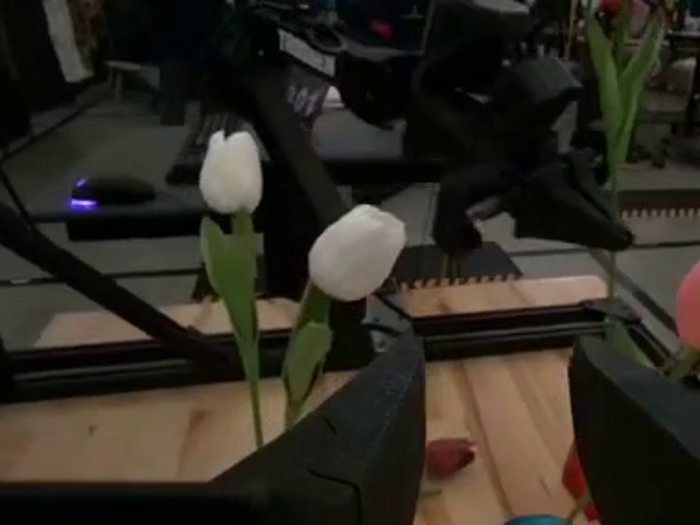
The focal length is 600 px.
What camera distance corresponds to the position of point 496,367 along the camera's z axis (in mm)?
673

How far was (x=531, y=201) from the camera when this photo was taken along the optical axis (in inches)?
15.85

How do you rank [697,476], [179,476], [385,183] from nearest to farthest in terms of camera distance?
[697,476] < [179,476] < [385,183]

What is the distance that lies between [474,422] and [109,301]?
38.3 centimetres

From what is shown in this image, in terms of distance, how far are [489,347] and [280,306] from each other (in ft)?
0.921

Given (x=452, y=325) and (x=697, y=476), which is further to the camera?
(x=452, y=325)

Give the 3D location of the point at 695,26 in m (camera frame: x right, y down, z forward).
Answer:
(2.554, -1.760, 4.057)

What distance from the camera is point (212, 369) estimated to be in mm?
675

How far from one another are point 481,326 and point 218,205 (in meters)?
0.470

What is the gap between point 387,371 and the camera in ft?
0.288

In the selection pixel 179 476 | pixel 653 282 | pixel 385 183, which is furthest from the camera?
pixel 653 282

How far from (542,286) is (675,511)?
2.640ft

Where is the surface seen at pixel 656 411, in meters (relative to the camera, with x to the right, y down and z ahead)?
(0.038, 0.019, 0.069)

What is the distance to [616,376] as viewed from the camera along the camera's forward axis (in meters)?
0.080

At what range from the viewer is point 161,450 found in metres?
0.586

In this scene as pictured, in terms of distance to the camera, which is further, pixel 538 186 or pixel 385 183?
pixel 385 183

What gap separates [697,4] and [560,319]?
4415 millimetres

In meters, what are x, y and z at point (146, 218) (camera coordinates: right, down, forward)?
(-0.311, -0.069, 0.991)

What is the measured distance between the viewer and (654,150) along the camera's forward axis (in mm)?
4232

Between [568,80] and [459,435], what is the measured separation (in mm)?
352

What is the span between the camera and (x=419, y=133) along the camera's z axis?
464mm

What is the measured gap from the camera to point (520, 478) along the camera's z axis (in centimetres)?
51.9

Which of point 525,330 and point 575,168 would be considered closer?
point 575,168
